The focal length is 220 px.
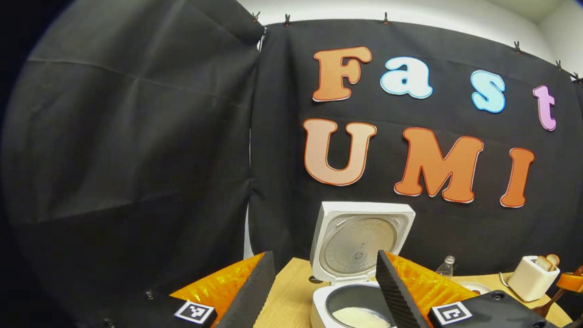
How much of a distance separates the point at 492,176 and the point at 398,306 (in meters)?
0.944

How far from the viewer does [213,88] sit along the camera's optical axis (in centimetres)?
78.8

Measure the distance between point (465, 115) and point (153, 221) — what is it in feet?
4.070

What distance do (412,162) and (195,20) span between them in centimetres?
105.3

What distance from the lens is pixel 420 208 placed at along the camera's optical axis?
29.59 inches

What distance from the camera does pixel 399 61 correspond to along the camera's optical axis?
30.71 inches

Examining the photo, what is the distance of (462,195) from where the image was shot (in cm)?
67.6

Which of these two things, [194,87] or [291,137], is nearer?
[194,87]

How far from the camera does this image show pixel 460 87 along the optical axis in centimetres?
67.4

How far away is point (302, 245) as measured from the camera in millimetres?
1012

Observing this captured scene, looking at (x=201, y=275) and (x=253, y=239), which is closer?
(x=201, y=275)

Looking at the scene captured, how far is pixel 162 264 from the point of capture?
58.9 cm

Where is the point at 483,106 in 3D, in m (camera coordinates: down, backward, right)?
(-0.289, -0.631, 0.803)

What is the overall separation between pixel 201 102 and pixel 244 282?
78.7 cm

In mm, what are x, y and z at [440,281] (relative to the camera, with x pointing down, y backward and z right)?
(72, -79, 76)

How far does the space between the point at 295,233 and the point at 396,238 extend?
65.3cm

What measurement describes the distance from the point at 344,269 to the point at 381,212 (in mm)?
195

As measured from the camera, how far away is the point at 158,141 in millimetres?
593

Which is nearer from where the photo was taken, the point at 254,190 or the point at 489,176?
the point at 489,176

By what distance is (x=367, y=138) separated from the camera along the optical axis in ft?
2.747

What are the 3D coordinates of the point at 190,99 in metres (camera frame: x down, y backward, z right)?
(-0.255, -0.688, -0.367)
